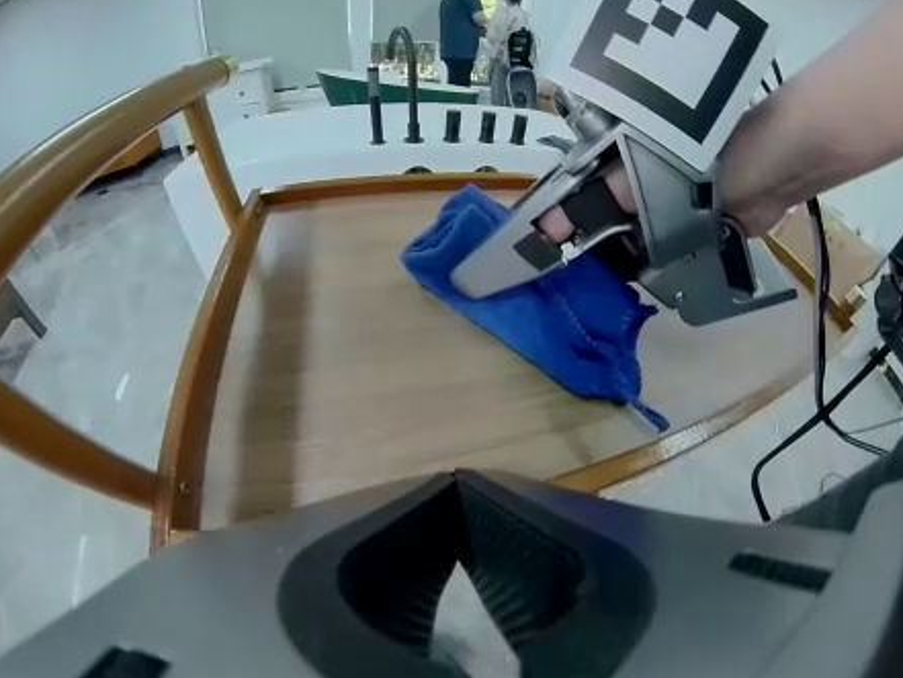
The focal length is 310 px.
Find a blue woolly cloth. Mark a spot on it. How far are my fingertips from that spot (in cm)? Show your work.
Where the fingertips would meet: pixel (473, 463), depth ≈ 11.0 cm
Blue woolly cloth: pixel (574, 322), depth ≈ 16.3 cm
Ahead = object depth - fingertip depth = 16.3 - 11.0 = 5.3 cm
Right of the fingertips ≈ 5.9 cm
Down from the fingertips ≈ -5.2 cm
Distance = sqrt(ahead^2 + right^2 + down^2) = sqrt(5.3^2 + 5.9^2 + (-5.2)^2) = 9.5 cm
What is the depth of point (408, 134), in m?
0.762
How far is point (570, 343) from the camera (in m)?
0.163
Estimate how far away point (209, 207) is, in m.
0.699
